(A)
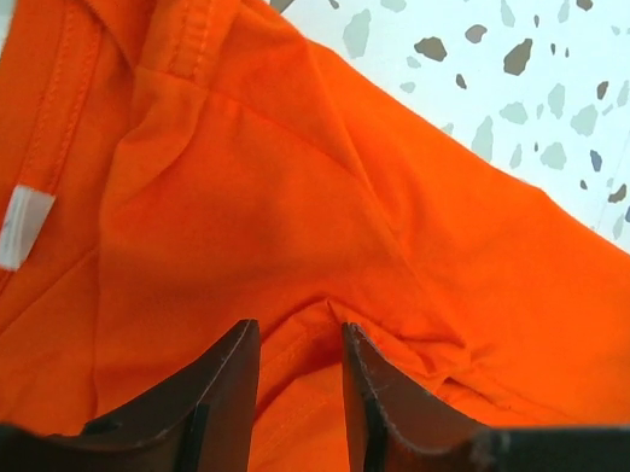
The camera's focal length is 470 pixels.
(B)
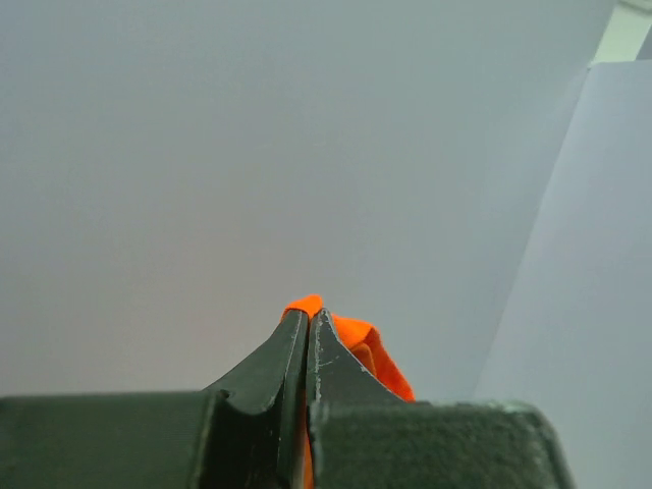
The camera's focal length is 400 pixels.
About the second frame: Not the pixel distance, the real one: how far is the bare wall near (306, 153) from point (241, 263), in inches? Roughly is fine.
Around 7 inches

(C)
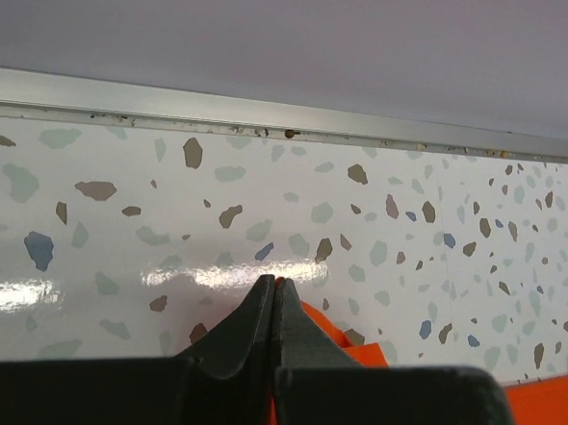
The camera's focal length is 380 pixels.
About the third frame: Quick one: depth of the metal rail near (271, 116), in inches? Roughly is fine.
Around 11 inches

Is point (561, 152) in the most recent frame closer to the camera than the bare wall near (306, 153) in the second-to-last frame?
Yep

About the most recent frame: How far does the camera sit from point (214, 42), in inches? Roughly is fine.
Around 8 inches

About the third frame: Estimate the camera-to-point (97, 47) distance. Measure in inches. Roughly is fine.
Around 8 inches

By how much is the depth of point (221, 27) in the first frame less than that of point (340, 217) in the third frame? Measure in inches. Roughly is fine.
5 inches

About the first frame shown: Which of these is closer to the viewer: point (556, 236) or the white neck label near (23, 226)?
The white neck label near (23, 226)

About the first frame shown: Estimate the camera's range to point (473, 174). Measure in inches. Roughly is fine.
Around 9 inches

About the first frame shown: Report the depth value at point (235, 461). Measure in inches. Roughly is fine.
Around 4 inches

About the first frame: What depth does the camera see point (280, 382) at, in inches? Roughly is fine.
Around 8 inches

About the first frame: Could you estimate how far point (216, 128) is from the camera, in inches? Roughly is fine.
Around 7 inches

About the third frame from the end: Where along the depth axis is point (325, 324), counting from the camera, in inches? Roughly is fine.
Around 8 inches

